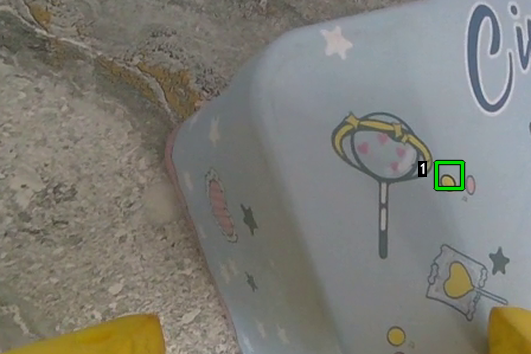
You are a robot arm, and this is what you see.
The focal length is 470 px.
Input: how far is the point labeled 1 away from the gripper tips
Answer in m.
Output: Around 0.041m to the point labeled 1.
